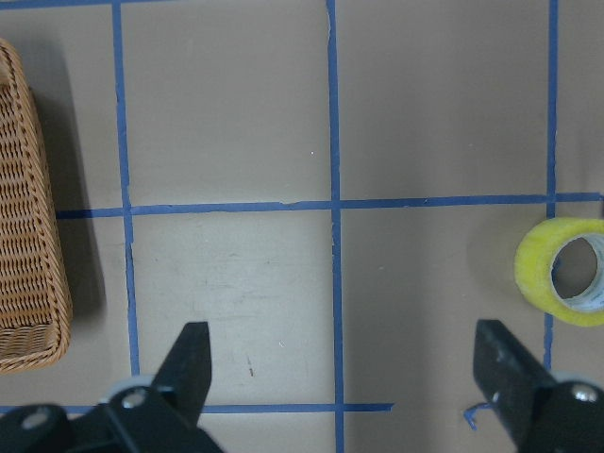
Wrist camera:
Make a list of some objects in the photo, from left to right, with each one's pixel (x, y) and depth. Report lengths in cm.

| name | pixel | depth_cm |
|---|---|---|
| brown wicker basket | [36, 304] | 50.1 |
| yellow tape roll | [536, 253] | 45.5 |

